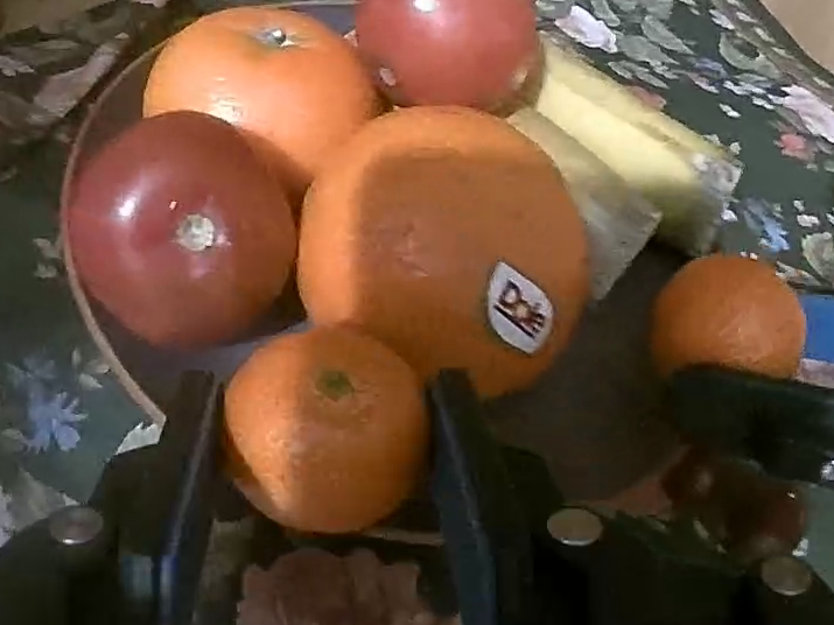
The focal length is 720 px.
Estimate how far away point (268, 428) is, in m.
0.102
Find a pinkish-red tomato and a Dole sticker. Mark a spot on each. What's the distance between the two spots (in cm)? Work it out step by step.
Pinkish-red tomato: pixel (182, 226), depth ≈ 13.4 cm
Dole sticker: pixel (518, 310), depth ≈ 13.3 cm
Gap across the image ≈ 6.6 cm
Depth gap = 13.4 - 13.3 = 0.1 cm
Distance = √(gap across the image² + depth gap²) = √(6.6² + 0.1²) = 6.6 cm
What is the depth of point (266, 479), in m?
0.102
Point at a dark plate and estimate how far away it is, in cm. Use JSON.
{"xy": [590, 415], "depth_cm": 16.4}
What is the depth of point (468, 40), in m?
0.158
